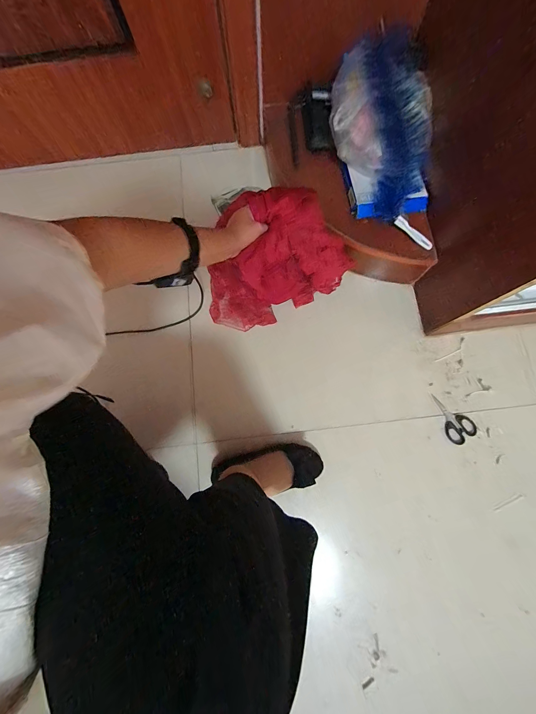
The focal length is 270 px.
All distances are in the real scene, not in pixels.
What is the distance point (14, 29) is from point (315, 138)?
626 millimetres

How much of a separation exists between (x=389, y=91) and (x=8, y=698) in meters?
0.860

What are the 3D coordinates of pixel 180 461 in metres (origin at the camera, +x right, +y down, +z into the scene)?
(-0.196, 0.235, 0.611)

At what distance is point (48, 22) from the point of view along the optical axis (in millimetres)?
534

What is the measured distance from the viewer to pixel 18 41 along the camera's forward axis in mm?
552

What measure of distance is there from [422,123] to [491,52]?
4.96 inches

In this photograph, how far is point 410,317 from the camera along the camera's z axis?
2.233ft

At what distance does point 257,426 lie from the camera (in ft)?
2.092

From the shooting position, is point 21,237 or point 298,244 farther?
point 298,244

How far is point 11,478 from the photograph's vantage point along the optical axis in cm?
16.8

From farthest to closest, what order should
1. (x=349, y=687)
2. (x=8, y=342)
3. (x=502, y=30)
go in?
(x=349, y=687) → (x=502, y=30) → (x=8, y=342)

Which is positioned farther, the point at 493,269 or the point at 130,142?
the point at 130,142

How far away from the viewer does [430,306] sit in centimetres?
66.6

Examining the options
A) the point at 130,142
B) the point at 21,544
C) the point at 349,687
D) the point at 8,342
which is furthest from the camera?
the point at 130,142

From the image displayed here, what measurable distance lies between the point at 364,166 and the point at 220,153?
0.425 metres

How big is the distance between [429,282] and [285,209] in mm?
400

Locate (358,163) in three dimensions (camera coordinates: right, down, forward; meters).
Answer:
(0.193, -0.414, 0.582)

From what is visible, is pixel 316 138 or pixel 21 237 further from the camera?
pixel 316 138

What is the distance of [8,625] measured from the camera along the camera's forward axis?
0.163 metres

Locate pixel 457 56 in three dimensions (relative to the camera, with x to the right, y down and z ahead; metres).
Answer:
(0.336, -0.534, 0.485)

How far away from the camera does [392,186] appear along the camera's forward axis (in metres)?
0.562

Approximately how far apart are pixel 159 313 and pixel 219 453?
0.367 metres

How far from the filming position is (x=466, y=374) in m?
0.646
